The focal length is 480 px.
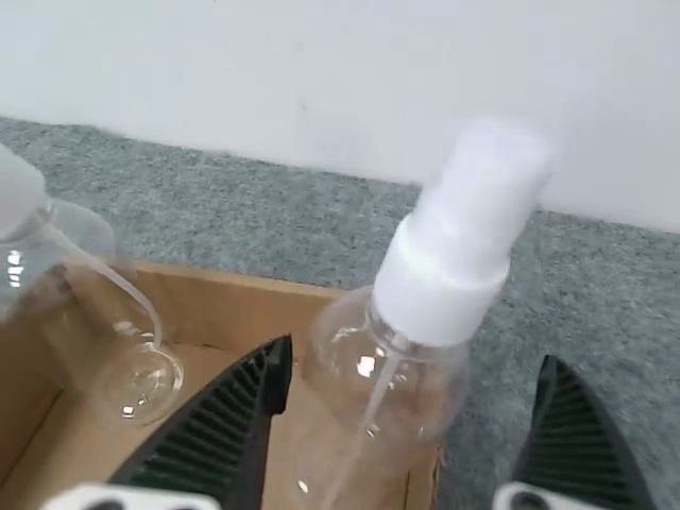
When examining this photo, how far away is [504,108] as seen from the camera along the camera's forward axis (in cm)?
30.9

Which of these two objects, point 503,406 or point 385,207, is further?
point 385,207

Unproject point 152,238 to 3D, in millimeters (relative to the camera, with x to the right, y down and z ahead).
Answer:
(-135, -12, 330)

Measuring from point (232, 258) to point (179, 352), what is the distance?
8.0cm

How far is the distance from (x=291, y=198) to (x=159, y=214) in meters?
0.09

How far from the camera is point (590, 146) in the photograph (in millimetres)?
313

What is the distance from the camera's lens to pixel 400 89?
318 mm

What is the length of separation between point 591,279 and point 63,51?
40.8 centimetres

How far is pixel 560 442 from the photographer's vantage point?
0.294ft

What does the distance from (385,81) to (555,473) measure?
10.95 inches

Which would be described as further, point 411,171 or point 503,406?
point 411,171

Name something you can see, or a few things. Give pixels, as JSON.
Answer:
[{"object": "capped bottle", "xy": [367, 388]}]

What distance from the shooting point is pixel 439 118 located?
0.33 m

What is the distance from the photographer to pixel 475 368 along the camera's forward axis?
10.41 inches

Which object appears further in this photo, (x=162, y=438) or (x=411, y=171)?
(x=411, y=171)

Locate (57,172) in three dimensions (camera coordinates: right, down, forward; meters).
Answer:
(-0.224, -0.064, 0.370)

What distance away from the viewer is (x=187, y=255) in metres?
0.32

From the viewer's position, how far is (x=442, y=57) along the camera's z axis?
295mm
